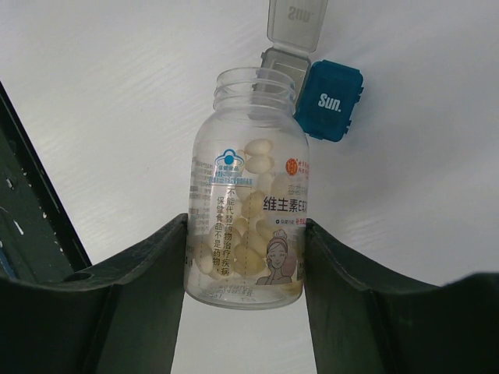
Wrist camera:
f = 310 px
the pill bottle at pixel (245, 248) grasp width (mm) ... 47
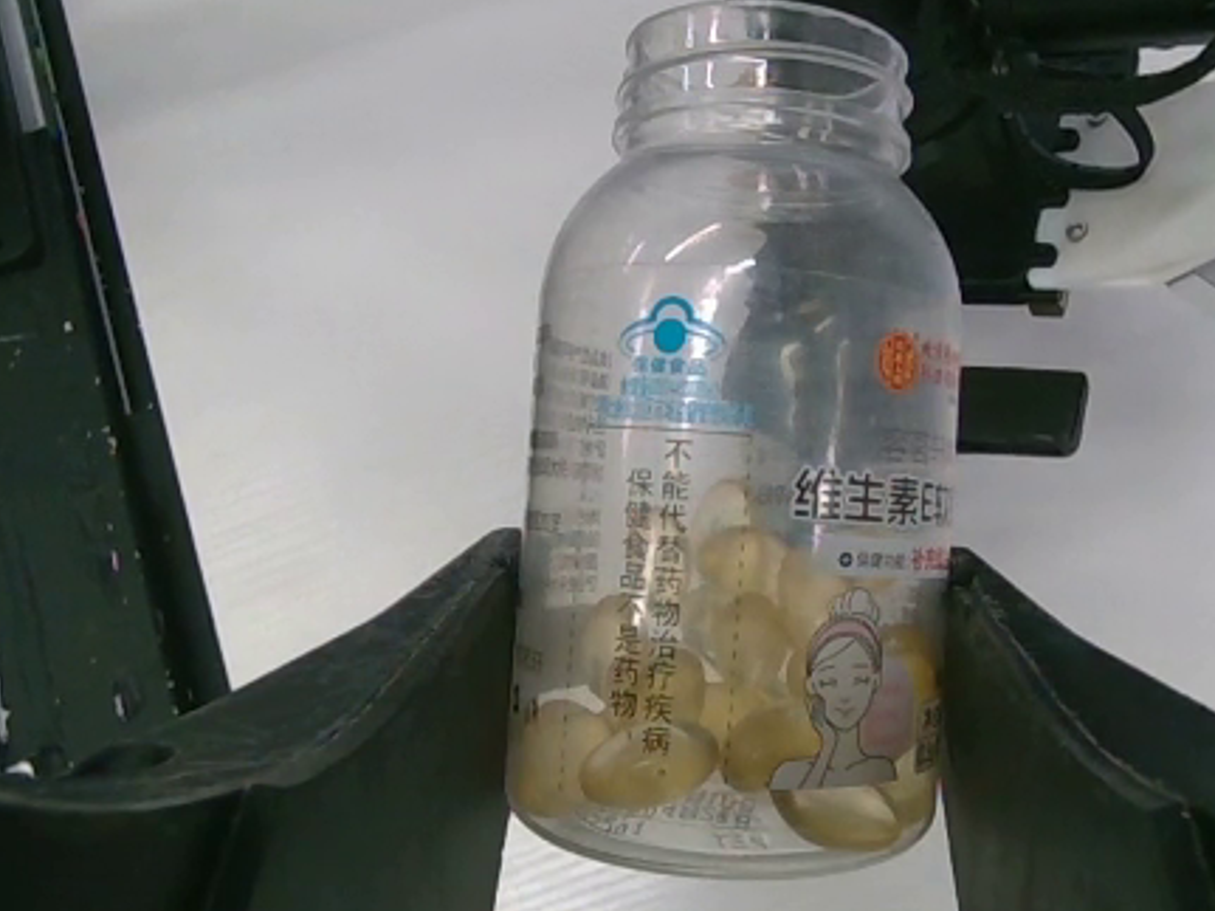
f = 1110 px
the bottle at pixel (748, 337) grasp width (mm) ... 47
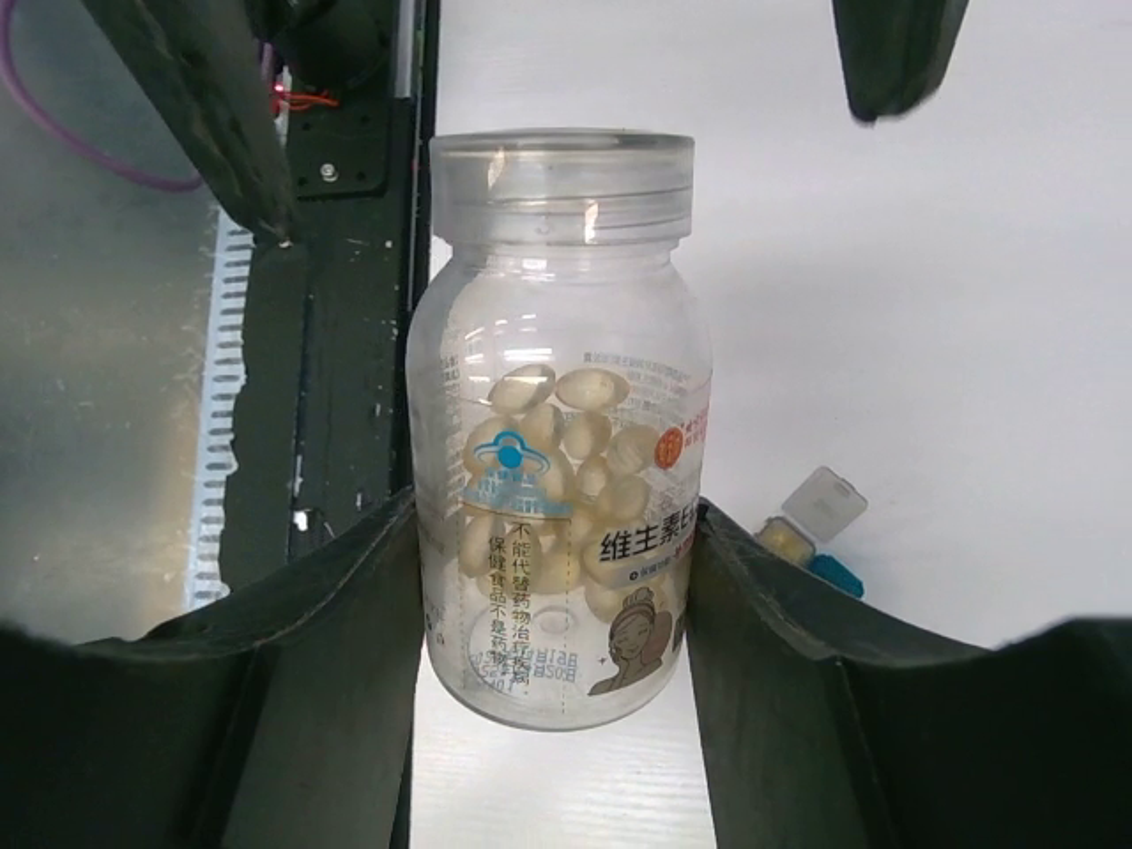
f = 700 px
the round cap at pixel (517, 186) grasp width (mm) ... 14
